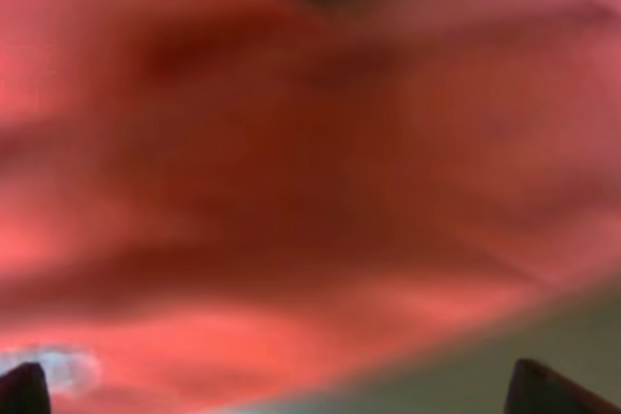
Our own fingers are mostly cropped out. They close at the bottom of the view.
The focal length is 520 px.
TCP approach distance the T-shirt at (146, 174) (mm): 90
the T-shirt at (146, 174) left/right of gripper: left
